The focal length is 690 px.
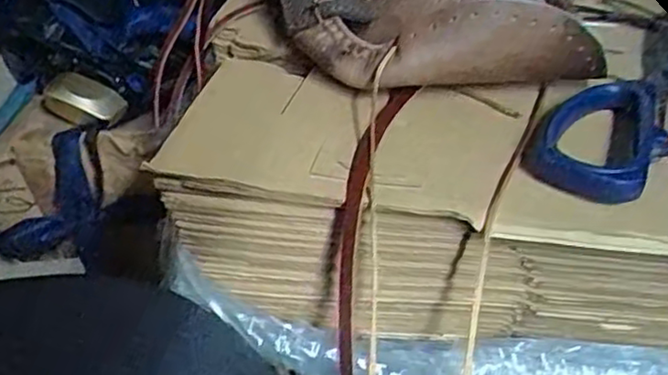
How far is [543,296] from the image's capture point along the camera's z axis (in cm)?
22.6

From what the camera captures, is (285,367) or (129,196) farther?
(129,196)

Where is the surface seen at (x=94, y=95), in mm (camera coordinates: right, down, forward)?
(-158, -61, 462)

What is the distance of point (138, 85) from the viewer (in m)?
0.485

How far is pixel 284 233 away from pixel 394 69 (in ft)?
0.251

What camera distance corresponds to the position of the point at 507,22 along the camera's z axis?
24.2 centimetres

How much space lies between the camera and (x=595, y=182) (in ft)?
0.720

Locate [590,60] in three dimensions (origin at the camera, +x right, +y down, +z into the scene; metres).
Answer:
(0.098, -0.048, 0.263)

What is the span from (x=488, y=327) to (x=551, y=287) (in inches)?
0.99

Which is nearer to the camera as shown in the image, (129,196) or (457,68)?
(457,68)

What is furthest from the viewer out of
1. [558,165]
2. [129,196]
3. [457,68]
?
[129,196]

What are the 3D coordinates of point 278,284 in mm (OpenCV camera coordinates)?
(-19, 34, 241)

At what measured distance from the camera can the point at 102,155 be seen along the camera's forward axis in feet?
1.460

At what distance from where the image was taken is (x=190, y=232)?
0.810ft

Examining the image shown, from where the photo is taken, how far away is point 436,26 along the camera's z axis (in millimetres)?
254

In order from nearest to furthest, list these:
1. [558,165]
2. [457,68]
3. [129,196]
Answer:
[558,165] → [457,68] → [129,196]

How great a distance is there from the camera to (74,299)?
0.747 ft

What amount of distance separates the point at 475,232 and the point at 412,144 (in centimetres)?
4.2

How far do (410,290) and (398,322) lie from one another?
0.013m

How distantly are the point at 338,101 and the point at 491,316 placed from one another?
0.351 ft

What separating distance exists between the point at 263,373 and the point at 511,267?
90mm

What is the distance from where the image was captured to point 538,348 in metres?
0.223

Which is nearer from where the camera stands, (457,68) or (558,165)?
(558,165)
